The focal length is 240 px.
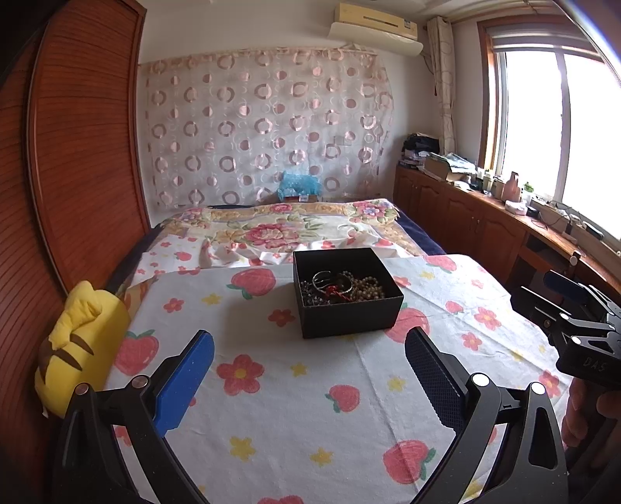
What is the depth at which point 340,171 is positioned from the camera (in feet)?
6.818

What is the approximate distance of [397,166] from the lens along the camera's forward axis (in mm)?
2131

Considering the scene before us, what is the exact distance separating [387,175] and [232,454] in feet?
7.948

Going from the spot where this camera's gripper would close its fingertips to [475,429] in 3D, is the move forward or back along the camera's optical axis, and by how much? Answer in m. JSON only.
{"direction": "back", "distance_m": 0.090}

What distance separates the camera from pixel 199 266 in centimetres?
88.8

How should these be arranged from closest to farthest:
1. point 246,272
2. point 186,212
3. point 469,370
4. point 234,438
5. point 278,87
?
point 234,438, point 469,370, point 246,272, point 186,212, point 278,87

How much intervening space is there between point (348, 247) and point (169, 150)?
181.7 cm

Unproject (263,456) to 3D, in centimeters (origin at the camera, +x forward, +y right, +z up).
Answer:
(16.3, -4.3, -17.7)

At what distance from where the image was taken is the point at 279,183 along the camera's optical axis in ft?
6.813

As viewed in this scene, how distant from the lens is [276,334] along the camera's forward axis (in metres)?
0.296

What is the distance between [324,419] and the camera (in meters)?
0.201

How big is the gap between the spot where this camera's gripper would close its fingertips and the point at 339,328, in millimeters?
168

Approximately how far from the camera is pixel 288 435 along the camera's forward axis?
0.605 ft

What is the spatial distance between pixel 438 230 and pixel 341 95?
1.422m

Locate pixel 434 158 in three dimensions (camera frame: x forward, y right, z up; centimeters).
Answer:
(158.1, 98.4, 83.8)

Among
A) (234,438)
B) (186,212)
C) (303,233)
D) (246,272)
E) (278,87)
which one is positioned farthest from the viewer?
(278,87)

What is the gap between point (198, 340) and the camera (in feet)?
0.309

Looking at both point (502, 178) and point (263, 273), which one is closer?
point (263, 273)

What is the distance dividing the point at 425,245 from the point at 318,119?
57.19 inches

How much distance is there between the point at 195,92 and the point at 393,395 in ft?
7.504

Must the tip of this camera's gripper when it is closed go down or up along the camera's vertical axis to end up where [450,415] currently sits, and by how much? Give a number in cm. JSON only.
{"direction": "down", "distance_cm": 1.8}

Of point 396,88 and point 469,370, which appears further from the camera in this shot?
point 396,88

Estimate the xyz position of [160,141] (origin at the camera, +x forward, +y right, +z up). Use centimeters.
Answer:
(160.7, -132.4, 108.7)

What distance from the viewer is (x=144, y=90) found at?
4.260 ft

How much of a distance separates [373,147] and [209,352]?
2259 mm

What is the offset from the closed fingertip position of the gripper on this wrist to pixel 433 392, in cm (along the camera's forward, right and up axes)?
(-5.7, 4.8, -1.5)

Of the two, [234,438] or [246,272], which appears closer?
[234,438]
